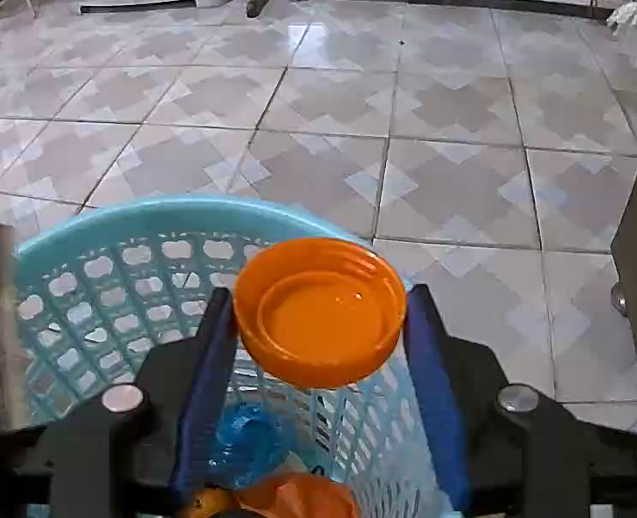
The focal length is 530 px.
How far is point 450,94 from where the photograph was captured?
125.6cm

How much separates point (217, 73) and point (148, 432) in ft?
4.758

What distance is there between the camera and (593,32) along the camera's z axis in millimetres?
1484

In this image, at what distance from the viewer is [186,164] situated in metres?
1.123

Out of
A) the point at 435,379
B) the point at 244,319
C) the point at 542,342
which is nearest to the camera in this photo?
the point at 435,379

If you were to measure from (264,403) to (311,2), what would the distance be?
1.673 metres

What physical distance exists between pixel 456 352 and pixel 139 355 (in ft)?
0.924

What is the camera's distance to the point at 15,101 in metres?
1.391

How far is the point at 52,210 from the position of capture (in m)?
1.042

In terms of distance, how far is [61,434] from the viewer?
7.1 centimetres

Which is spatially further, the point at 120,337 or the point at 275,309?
the point at 120,337

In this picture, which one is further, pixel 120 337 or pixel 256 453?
pixel 256 453

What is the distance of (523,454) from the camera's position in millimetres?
71

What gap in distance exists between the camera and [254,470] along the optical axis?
35.5 cm

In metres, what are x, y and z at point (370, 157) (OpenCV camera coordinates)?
(0.111, -0.214, 1.100)

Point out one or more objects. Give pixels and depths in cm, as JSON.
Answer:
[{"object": "round orange plastic lid", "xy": [321, 311], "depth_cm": 12.3}]

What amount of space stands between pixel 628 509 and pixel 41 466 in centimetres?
8.8

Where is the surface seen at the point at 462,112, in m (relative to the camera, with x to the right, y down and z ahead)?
(0.346, -0.343, 1.200)
